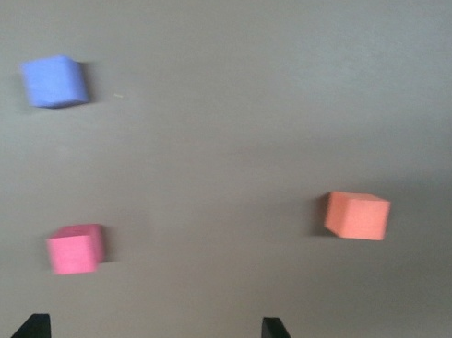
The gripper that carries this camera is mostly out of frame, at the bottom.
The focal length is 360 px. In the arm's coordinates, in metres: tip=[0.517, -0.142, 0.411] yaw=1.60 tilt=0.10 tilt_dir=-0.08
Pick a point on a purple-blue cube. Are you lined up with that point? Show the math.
Purple-blue cube: at (53, 78)
Going straight down, the gripper lands at: (175, 193)
Error right in the picture ≈ -0.158 m
Error up in the picture ≈ 0.169 m
Picture right, in the arm's axes = (cos(yaw), sin(yaw)) = (cos(1.60), sin(1.60)) = (-0.029, 1.000)
Picture up, in the arm's axes = (-sin(yaw), cos(yaw)) = (-1.000, -0.029)
Move = error right × picture right + error up × picture up = -0.158 × (-0.029, 1.000) + 0.169 × (-1.000, -0.029) = (-0.164, -0.163) m
Goal = tip + move = (0.517, -0.142) + (-0.164, -0.163) = (0.353, -0.305) m
Distance to move = √((-0.164)² + (-0.163)²) = 0.231 m
Lined up (within 0.02 m)? 0.231 ≥ 0.02, so no
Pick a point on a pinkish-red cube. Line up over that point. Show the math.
Pinkish-red cube: at (77, 250)
Going straight down, the gripper lands at: (175, 193)
Error right in the picture ≈ -0.145 m
Error up in the picture ≈ -0.075 m
Picture right, in the arm's axes = (cos(yaw), sin(yaw)) = (cos(1.60), sin(1.60)) = (-0.029, 1.000)
Picture up, in the arm's axes = (-sin(yaw), cos(yaw)) = (-1.000, -0.029)
Move = error right × picture right + error up × picture up = -0.145 × (-0.029, 1.000) + (-0.075) × (-1.000, -0.029) = (0.079, -0.143) m
Goal = tip + move = (0.517, -0.142) + (0.079, -0.143) = (0.596, -0.285) m
Distance to move = √(0.079² + (-0.143)²) = 0.163 m
Lined up already (within 0.02 m)? 0.163 ≥ 0.02, so no
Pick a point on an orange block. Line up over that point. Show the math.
Orange block: at (357, 215)
Going straight down, the gripper lands at: (175, 193)
Error right in the picture ≈ 0.266 m
Error up in the picture ≈ -0.029 m
Picture right, in the arm's axes = (cos(yaw), sin(yaw)) = (cos(1.60), sin(1.60)) = (-0.029, 1.000)
Picture up, in the arm's axes = (-sin(yaw), cos(yaw)) = (-1.000, -0.029)
Move = error right × picture right + error up × picture up = 0.266 × (-0.029, 1.000) + (-0.029) × (-1.000, -0.029) = (0.021, 0.267) m
Goal = tip + move = (0.517, -0.142) + (0.021, 0.267) = (0.538, 0.125) m
Distance to move = √(0.021² + 0.267²) = 0.268 m
Lined up already (within 0.02 m)? 0.268 ≥ 0.02, so no
